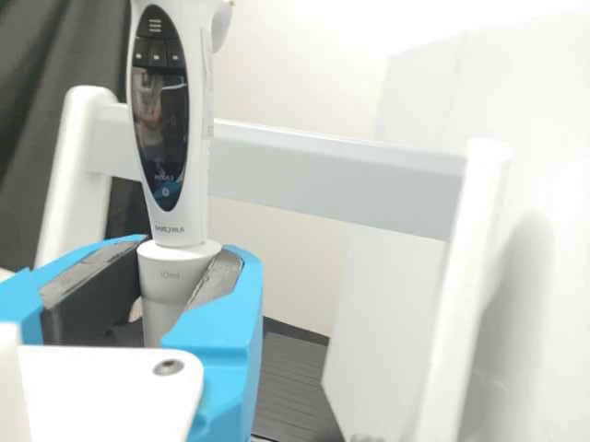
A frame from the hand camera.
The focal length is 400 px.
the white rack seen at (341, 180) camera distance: 24.4 centimeters.
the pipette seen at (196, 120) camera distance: 11.3 centimeters.
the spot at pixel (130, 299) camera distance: 12.5 centimeters.
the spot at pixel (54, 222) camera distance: 27.9 centimeters.
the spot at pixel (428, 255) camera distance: 34.1 centimeters.
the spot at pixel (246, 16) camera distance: 100.2 centimeters.
